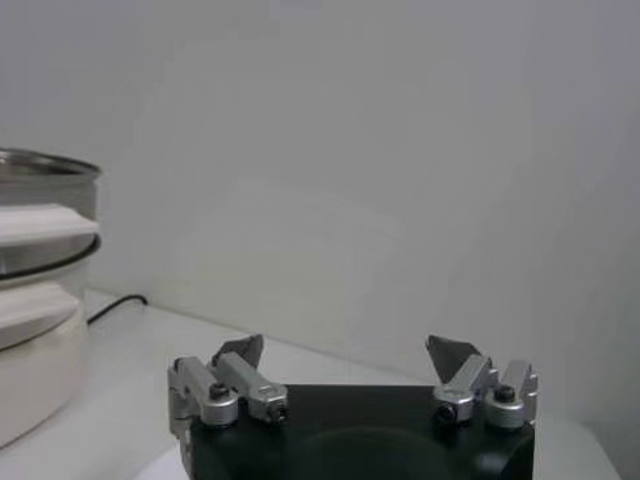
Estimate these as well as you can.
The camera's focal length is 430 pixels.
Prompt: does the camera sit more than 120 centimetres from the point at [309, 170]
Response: No

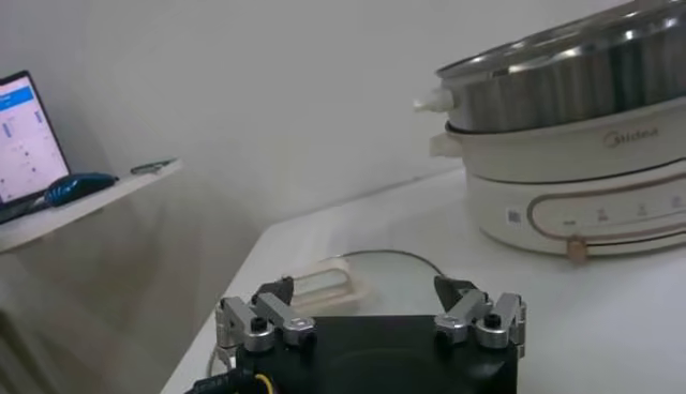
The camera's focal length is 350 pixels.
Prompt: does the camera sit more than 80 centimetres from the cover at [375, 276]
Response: No

